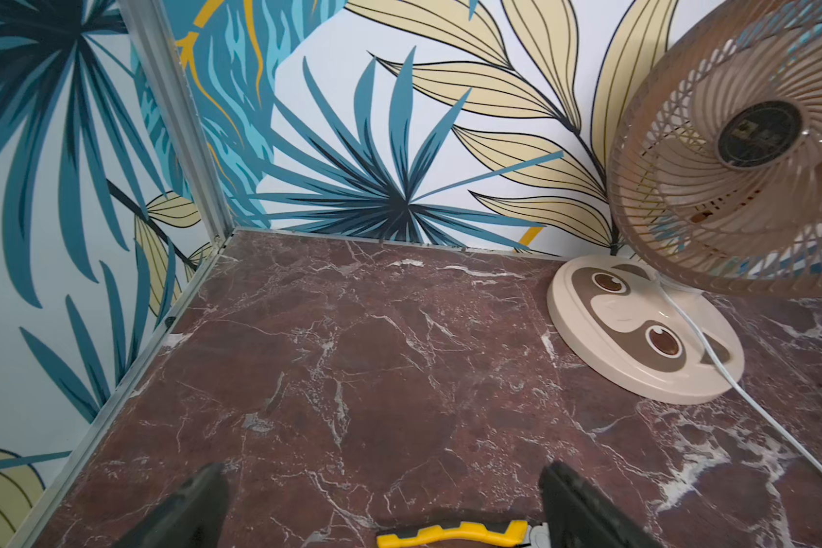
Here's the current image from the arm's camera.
The desk fan at column 728, row 185 lies to the gripper's right.
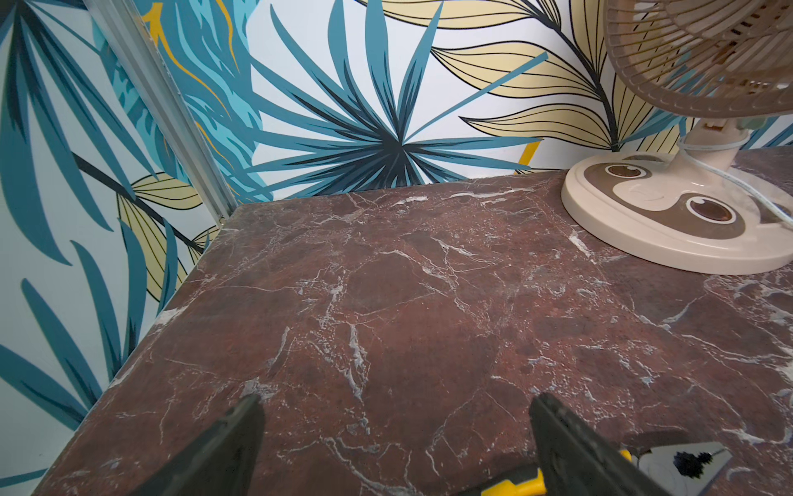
The desk fan at column 700, row 56 lies to the gripper's right.
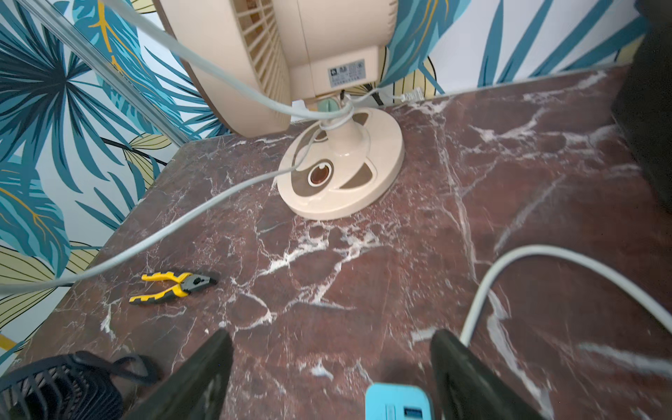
The light-blue power strip at column 395, row 401 lies to the gripper's right.
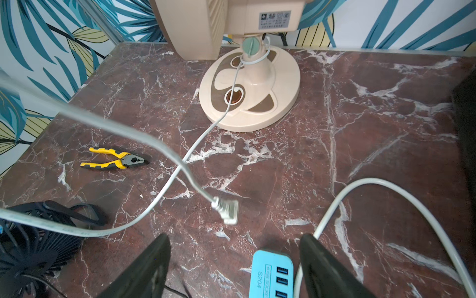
The light-blue power strip at column 271, row 282 lies to the gripper's right.
